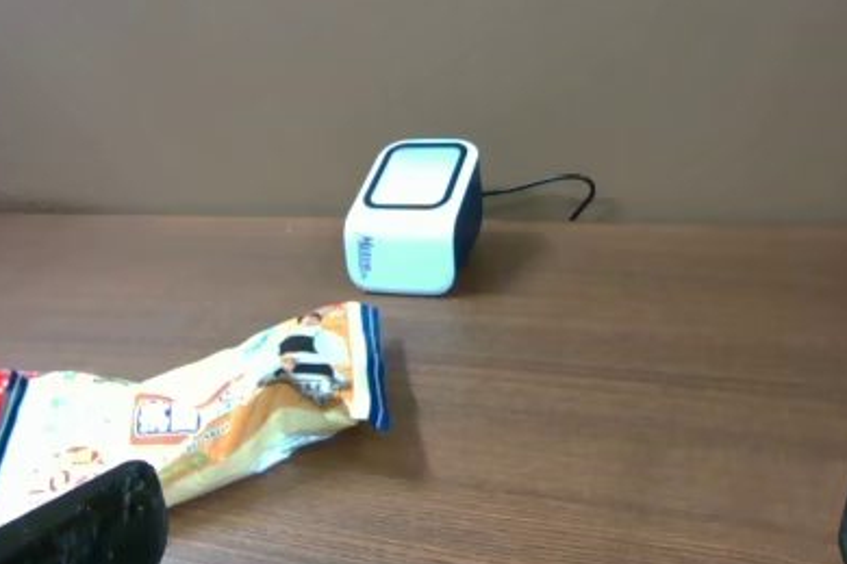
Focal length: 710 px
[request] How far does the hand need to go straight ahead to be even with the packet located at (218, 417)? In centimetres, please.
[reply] 21.4 cm ahead.
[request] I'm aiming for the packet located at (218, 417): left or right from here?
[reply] Left.
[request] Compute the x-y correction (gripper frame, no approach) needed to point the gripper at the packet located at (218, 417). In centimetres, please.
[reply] Shift 14.6 cm left and 16.0 cm down.
